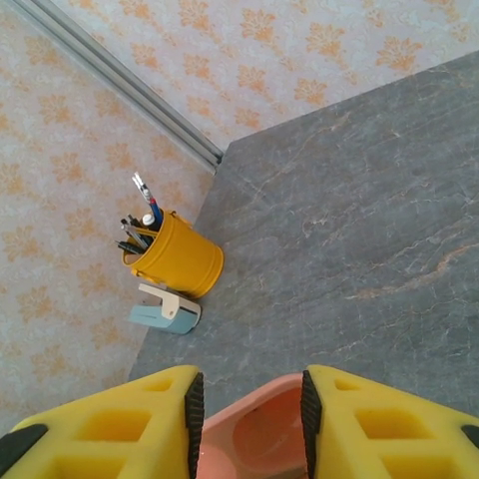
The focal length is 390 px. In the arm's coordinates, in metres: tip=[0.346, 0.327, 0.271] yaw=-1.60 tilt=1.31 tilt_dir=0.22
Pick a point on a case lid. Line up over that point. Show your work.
Case lid: pixel (252, 439)
Going straight down, the gripper lands at: (269, 390)
Gap right in the picture: about -0.011 m
Gap up in the picture: about -0.008 m
Picture right, in the arm's axes = (cos(yaw), sin(yaw)) = (cos(-1.60), sin(-1.60)) = (-0.029, -1.000)
Picture up, in the arm's axes = (-sin(yaw), cos(yaw)) = (1.000, -0.029)
Move = gap right * picture right + gap up * picture up = -0.011 * (-0.029, -1.000) + (-0.008) * (1.000, -0.029) = (-0.008, 0.011) m
New position = tip + move = (0.346, 0.327) + (-0.008, 0.011) = (0.338, 0.338) m
Length of the move = sqrt((-0.008)^2 + 0.011^2) = 0.014 m
Lined up already (within 0.02 m)? 0.014 < 0.02, so yes
